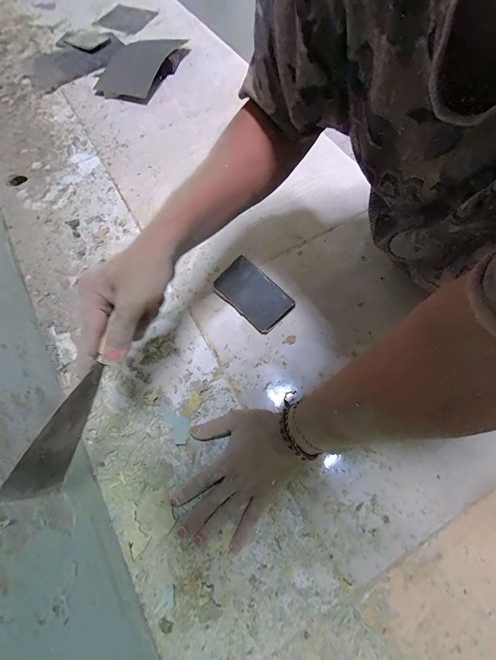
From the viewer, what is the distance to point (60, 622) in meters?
0.227

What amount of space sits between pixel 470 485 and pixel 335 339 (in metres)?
0.226

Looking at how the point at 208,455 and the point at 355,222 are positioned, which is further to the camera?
the point at 355,222

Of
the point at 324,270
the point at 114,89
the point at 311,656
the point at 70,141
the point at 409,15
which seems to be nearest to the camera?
the point at 409,15

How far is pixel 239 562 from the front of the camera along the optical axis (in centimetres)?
33.5

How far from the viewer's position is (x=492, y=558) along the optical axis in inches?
12.90

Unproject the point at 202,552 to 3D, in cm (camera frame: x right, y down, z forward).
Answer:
(-5.0, 24.5, 33.8)

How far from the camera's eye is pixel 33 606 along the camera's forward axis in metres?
0.216

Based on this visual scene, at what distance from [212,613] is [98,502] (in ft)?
0.556

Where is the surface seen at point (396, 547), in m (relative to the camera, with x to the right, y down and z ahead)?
(0.161, 0.237, 0.335)

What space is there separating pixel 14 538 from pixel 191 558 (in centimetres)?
18.3

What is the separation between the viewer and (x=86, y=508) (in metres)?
0.324

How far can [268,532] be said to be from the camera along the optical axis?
346mm

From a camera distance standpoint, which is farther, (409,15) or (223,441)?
(223,441)

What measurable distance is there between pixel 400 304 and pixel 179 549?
1.374 feet

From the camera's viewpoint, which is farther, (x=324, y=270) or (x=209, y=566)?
(x=324, y=270)

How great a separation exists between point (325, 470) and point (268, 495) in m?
0.074

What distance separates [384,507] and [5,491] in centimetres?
36.6

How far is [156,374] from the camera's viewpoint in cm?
42.9

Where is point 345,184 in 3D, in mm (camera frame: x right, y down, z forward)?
(171, -255, 540)

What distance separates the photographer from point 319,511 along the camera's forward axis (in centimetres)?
35.1

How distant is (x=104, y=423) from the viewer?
39.9 cm

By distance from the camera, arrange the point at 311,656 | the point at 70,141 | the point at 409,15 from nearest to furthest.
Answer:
the point at 409,15
the point at 311,656
the point at 70,141
